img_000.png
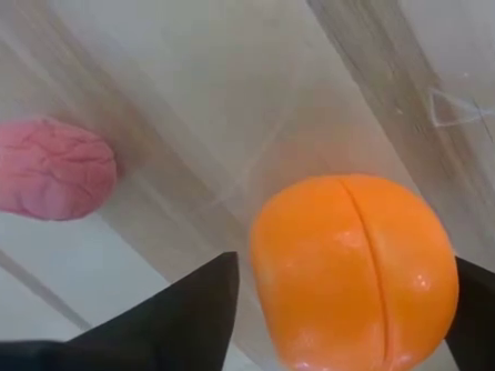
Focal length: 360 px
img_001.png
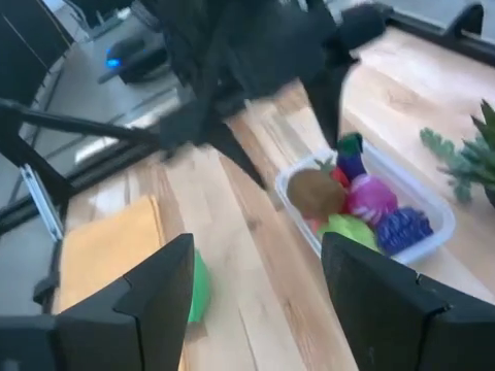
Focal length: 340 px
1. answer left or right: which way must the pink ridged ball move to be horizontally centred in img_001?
left
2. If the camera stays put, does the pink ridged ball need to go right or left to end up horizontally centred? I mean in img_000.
right
